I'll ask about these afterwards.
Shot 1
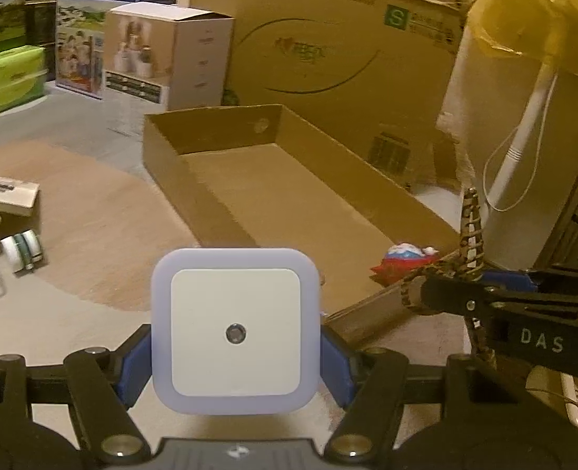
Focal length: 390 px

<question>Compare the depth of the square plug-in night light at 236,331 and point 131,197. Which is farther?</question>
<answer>point 131,197</answer>
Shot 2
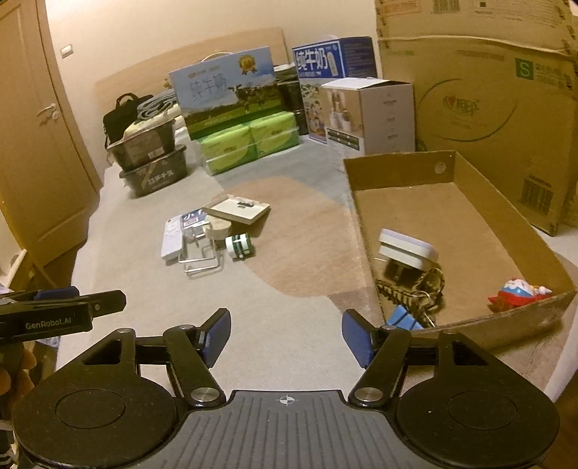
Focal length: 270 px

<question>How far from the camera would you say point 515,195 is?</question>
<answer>33.5 centimetres</answer>
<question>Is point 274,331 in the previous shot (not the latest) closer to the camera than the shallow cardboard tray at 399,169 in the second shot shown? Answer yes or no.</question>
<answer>yes</answer>
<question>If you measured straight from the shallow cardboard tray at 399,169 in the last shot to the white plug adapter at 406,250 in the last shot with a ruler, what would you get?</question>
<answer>22.9 centimetres</answer>
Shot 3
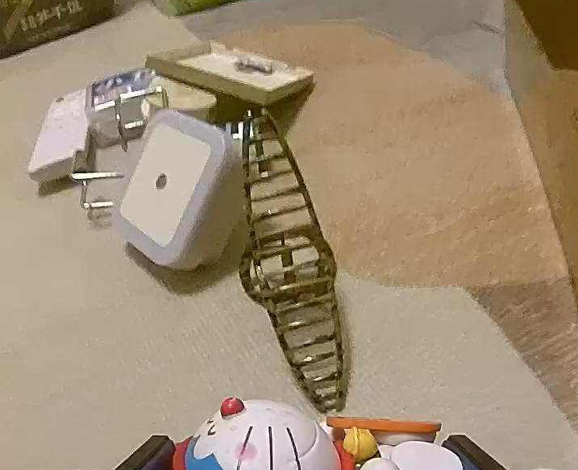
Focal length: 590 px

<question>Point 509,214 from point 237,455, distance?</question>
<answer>21.4 centimetres</answer>
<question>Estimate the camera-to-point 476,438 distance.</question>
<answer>18.8 centimetres</answer>
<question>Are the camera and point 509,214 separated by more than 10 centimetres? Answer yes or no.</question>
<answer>yes</answer>
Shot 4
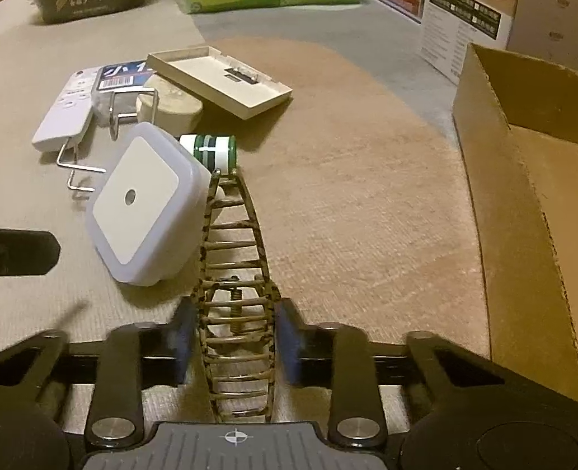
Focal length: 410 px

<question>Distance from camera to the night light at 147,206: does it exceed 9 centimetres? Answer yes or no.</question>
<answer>yes</answer>
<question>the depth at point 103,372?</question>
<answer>7.1 centimetres</answer>
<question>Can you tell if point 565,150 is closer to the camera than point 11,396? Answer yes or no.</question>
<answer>no</answer>
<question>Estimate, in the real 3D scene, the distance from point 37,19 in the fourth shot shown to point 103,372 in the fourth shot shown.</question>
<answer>68.5 centimetres</answer>
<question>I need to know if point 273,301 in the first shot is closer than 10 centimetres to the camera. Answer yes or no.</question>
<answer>no</answer>
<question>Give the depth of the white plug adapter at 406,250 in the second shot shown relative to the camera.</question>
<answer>27.2 centimetres</answer>
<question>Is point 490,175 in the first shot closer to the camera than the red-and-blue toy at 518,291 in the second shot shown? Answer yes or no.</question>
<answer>no</answer>
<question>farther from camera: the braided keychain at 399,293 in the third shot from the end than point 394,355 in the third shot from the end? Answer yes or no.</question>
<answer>yes</answer>
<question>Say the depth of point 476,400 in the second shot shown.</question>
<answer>4.5 centimetres</answer>
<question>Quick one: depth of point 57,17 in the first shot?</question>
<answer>55.0 centimetres</answer>
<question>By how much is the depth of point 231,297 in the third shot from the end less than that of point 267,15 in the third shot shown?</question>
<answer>23.9 centimetres</answer>
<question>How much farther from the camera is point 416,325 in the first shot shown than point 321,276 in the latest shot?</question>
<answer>14.4 centimetres</answer>
